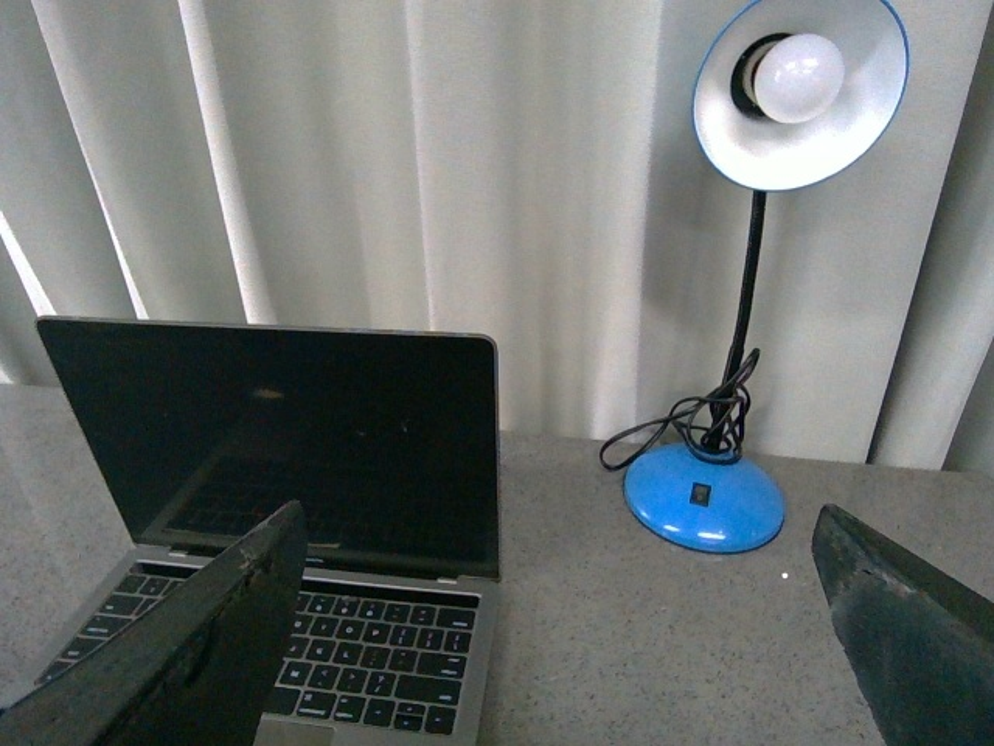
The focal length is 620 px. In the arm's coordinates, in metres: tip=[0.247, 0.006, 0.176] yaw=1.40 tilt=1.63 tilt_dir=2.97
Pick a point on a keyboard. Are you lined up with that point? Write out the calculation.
Keyboard: at (375, 659)
Going straight down, the gripper lands: below the image
Error right in the image ≈ -0.097 m
Error up in the image ≈ 0.202 m
Image right, in the arm's axes = (cos(yaw), sin(yaw)) = (cos(1.40), sin(1.40)) = (0.170, 0.985)
Image up, in the arm's axes = (-sin(yaw), cos(yaw)) = (-0.985, 0.170)
Move = error right · image right + error up · image up = -0.097 · (0.170, 0.985) + 0.202 · (-0.985, 0.170) = (-0.215, -0.061) m
Target = tip + move = (0.247, 0.006) + (-0.215, -0.061) = (0.032, -0.055) m
Length of the move = √((-0.215)² + (-0.061)²) = 0.223 m
Lined up (within 0.02 m)? 0.223 ≥ 0.02, so no
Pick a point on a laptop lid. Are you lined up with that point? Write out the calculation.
Laptop lid: at (180, 389)
Going straight down, the gripper lands: below the image
Error right in the image ≈ -0.215 m
Error up in the image ≈ 0.272 m
Image right, in the arm's axes = (cos(yaw), sin(yaw)) = (cos(1.40), sin(1.40)) = (0.170, 0.985)
Image up, in the arm's axes = (-sin(yaw), cos(yaw)) = (-0.985, 0.170)
Move = error right · image right + error up · image up = -0.215 · (0.170, 0.985) + 0.272 · (-0.985, 0.170) = (-0.304, -0.166) m
Target = tip + move = (0.247, 0.006) + (-0.304, -0.166) = (-0.057, -0.160) m
Length of the move = √((-0.304)² + (-0.166)²) = 0.346 m
Lined up (within 0.02 m)? 0.346 ≥ 0.02, so no
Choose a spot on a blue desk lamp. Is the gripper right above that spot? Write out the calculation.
Blue desk lamp: at (802, 78)
Going straight down, the gripper lands: below the image
Error right in the image ≈ 0.168 m
Error up in the image ≈ 0.313 m
Image right, in the arm's axes = (cos(yaw), sin(yaw)) = (cos(1.40), sin(1.40)) = (0.170, 0.985)
Image up, in the arm's axes = (-sin(yaw), cos(yaw)) = (-0.985, 0.170)
Move = error right · image right + error up · image up = 0.168 · (0.170, 0.985) + 0.313 · (-0.985, 0.170) = (-0.280, 0.219) m
Target = tip + move = (0.247, 0.006) + (-0.280, 0.219) = (-0.033, 0.225) m
Length of the move = √((-0.280)² + 0.219²) = 0.355 m
Lined up (within 0.02 m)? 0.355 ≥ 0.02, so no
